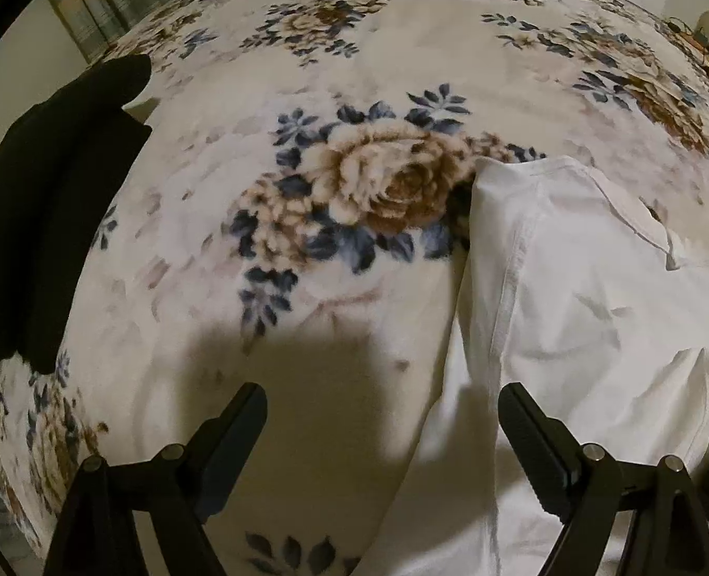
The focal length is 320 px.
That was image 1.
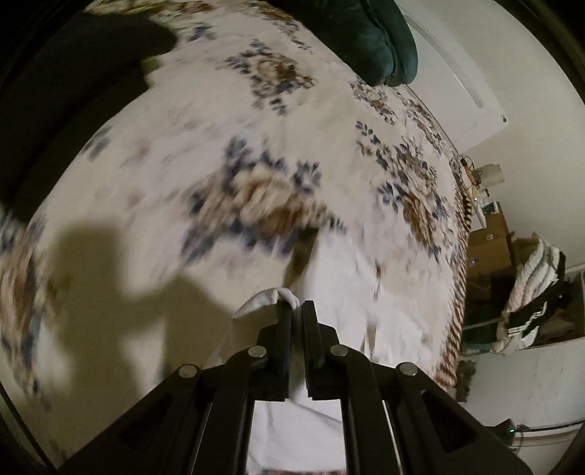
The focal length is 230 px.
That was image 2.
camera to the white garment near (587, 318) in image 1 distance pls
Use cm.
13.6 cm
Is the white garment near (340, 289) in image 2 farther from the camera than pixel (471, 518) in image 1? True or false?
true
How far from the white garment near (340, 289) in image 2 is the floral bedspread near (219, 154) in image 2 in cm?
24.0 cm
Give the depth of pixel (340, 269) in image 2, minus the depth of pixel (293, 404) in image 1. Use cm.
15.0 cm
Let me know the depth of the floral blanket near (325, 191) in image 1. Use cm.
19.5 cm
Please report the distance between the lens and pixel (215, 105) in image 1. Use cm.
25.5 cm
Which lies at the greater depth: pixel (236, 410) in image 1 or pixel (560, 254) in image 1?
pixel (560, 254) in image 1
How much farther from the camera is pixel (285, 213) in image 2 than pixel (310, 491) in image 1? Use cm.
15.2 cm
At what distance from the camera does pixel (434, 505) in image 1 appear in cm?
12.3 cm
